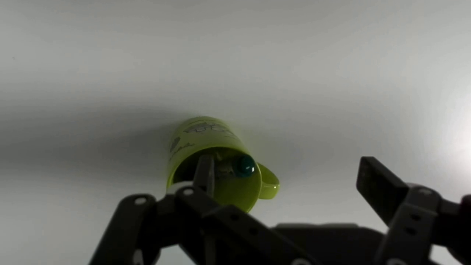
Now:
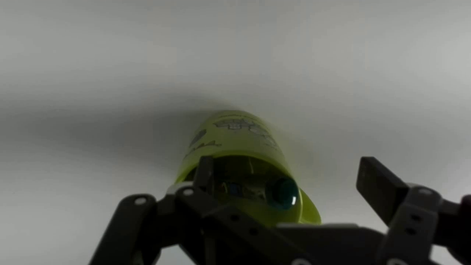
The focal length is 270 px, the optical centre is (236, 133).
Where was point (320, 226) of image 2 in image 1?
on the gripper
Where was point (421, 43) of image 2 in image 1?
[319, 38]
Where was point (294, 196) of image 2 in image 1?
[253, 167]
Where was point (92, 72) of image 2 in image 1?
[74, 113]
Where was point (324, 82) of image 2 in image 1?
[259, 81]
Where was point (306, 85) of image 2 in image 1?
[246, 86]
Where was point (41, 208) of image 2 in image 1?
[51, 239]
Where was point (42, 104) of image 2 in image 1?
[36, 150]
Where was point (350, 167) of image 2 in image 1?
[295, 139]
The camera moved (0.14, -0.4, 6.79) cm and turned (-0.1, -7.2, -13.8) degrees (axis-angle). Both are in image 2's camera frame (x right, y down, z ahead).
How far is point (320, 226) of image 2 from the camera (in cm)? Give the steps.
Same point in image 1: it moves with the camera, so can't triangulate
Estimated depth ≈ 9.7 cm
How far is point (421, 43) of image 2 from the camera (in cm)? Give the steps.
Same point in image 1: (319, 38)
Lens distortion: small
Without the rotation = (319, 38) rotated by (0.1, 7.2, 13.8) degrees = (380, 60)
Parallax in x = 380 - 421 = -41 px
Pixels from centre = 380 - 236 = 144 px
Depth = (focal length × move right - pixels from centre × move ahead) / parallax = (270 × 0.14 - 144 × 6.79) / (-41) = (37.8 - 977.76) / (-41) = -939.96 / (-41) = 22.9 cm
